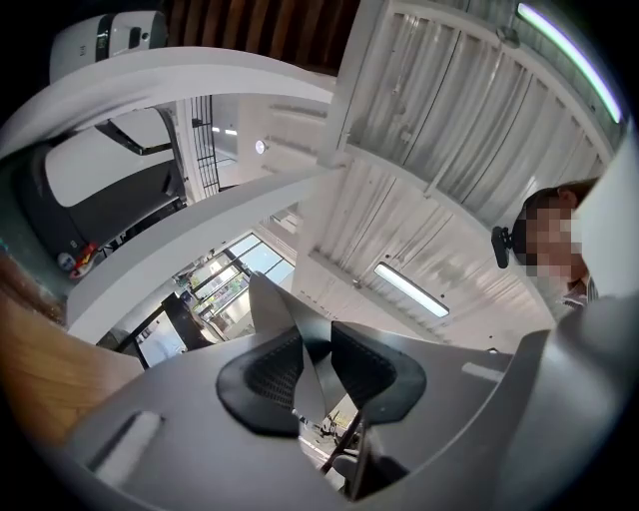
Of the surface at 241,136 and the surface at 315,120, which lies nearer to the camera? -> surface at 315,120
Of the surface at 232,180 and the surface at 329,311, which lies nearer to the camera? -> surface at 329,311
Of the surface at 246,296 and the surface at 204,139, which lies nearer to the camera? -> surface at 204,139
